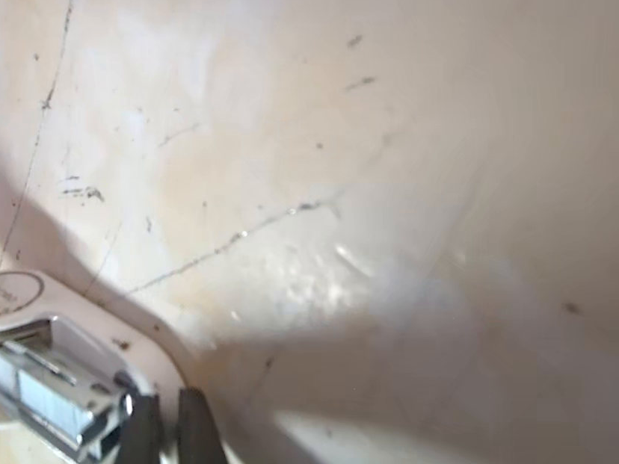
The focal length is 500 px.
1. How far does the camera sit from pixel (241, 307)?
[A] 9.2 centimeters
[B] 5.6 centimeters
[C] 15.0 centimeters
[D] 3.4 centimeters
[A]
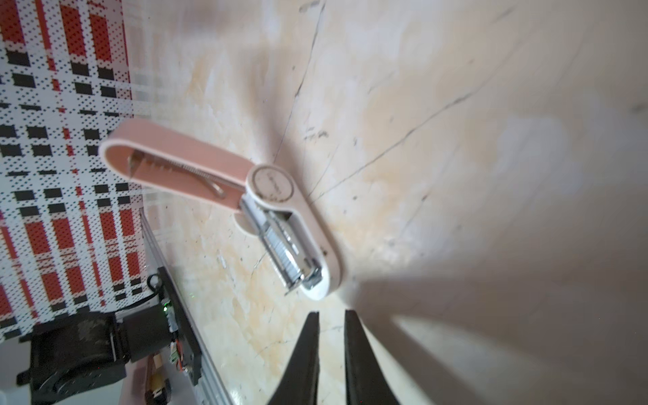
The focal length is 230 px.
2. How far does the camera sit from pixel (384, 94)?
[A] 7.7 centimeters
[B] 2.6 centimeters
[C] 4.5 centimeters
[A]
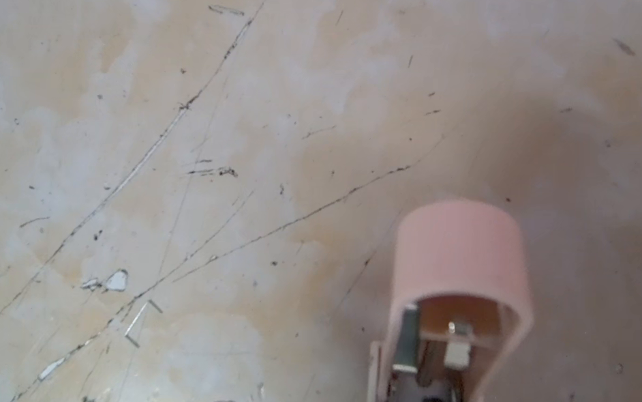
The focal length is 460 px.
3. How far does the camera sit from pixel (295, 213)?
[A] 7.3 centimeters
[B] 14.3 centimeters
[B]
